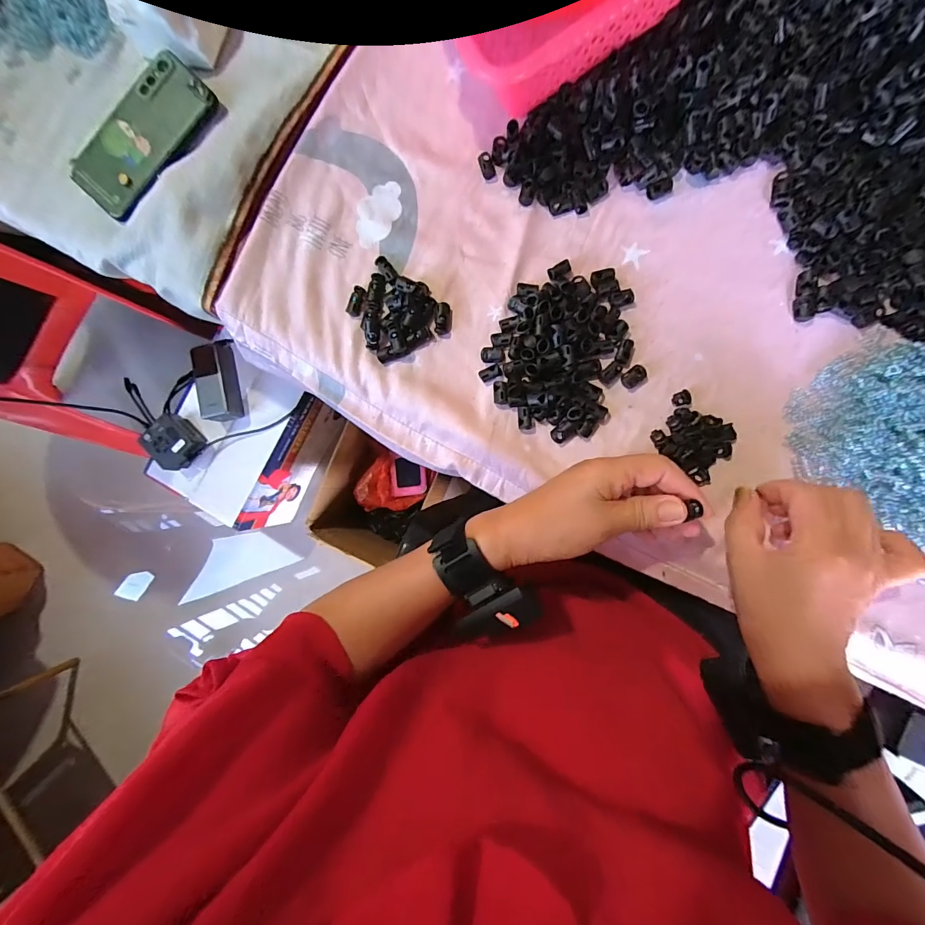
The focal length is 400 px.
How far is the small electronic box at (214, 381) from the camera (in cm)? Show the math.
Edge pixels: (209, 343), (224, 422)
Actual size parallel to the image plane: about 14.4 cm
Size in pixels = sqrt((224 - 209)^2 + (422 - 343)^2) = 80 px
Depth = focal length * actual size / size in pixels = 400 * 14.4 / 80 = 72.0 cm
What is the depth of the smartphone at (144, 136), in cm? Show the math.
Edge pixels: (195, 74), (89, 197)
Actual size parallel to the image plane: about 16.5 cm
Size in pixels = sqrt((195 - 89)^2 + (197 - 74)^2) = 162 px
Depth = focal length * actual size / size in pixels = 400 * 16.5 / 162 = 40.7 cm
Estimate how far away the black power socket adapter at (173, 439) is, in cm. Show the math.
Edge pixels: (152, 422), (192, 462)
Actual size parallel to the image plane: about 10.0 cm
Size in pixels = sqrt((192 - 152)^2 + (462 - 422)^2) = 57 px
Depth = focal length * actual size / size in pixels = 400 * 10.0 / 57 = 70.2 cm
